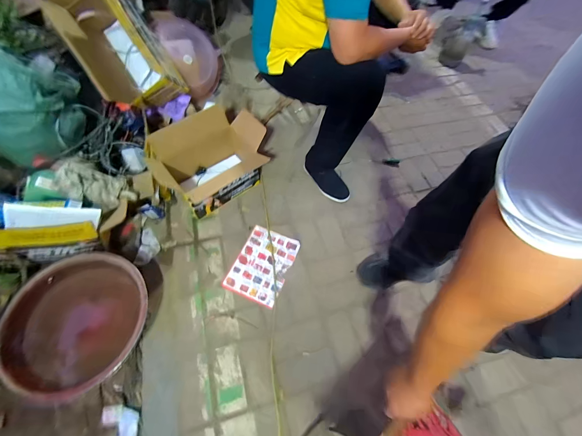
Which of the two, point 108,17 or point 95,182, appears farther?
point 108,17

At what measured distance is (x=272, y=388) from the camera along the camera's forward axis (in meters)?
0.821

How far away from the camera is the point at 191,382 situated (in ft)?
2.631

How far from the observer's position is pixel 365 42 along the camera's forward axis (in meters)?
0.725

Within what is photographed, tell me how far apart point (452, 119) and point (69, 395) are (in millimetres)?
1968

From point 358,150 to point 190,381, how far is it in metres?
1.163

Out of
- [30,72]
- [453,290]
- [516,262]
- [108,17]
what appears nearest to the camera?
[516,262]

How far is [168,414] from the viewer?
0.768 meters

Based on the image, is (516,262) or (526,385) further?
(526,385)

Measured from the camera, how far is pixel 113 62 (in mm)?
1073

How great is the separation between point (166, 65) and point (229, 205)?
63.6 cm

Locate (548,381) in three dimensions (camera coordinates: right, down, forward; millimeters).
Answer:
(861, 545, 865)

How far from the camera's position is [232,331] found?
88.4cm

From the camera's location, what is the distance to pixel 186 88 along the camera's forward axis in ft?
3.799

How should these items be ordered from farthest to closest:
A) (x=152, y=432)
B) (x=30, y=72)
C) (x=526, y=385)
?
(x=526, y=385) → (x=152, y=432) → (x=30, y=72)

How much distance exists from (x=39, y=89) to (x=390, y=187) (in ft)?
4.103

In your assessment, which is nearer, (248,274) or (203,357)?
(203,357)

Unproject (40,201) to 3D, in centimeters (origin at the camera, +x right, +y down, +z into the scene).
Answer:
(-71.1, -4.6, 73.7)

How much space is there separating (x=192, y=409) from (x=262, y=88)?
1.515 meters

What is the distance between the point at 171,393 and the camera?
790 millimetres

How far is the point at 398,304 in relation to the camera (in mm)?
943

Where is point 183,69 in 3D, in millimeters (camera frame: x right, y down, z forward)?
(-519, -713, 1248)

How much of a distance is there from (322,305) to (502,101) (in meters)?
1.669
